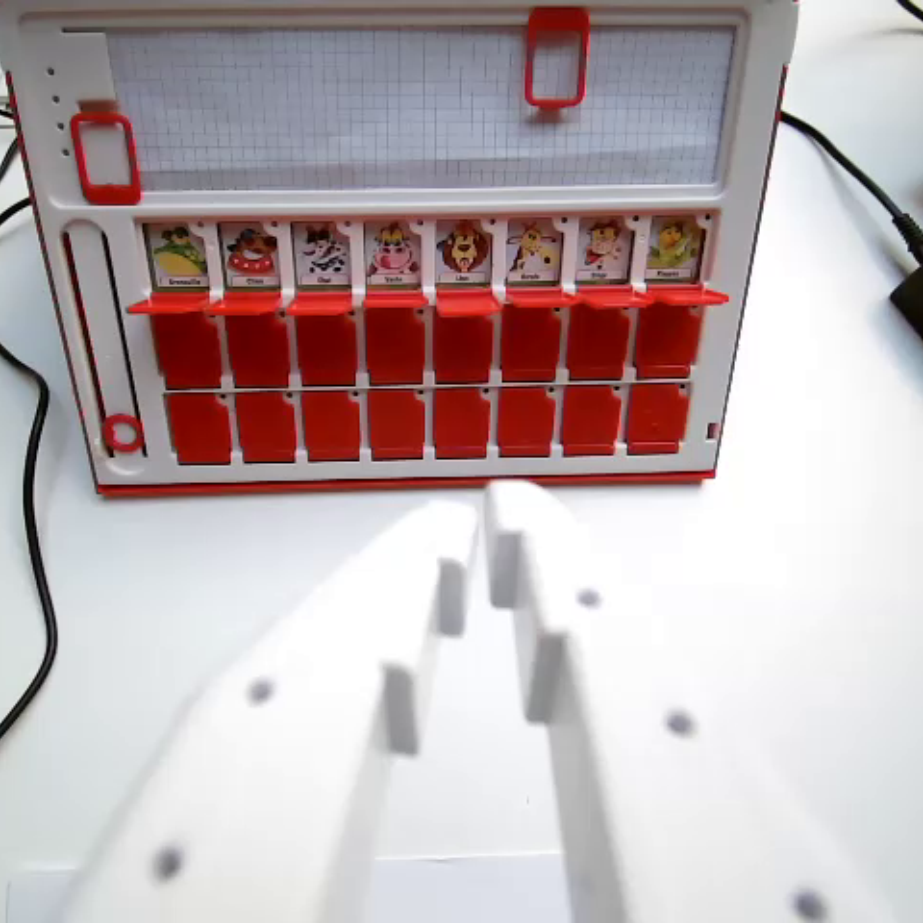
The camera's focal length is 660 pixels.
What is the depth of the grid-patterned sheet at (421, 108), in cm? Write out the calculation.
True size ≈ 24.3 cm
Opposite edges: (124, 110), (724, 106)
Size in the image = √((724 - 124)² + (110 - 106)²) = 600 px
Distance = focal length × true size / size in the image = 660 × 24.3 / 600 = 26.7 cm
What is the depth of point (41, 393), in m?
0.34
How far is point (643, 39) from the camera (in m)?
0.26
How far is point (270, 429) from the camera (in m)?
0.32
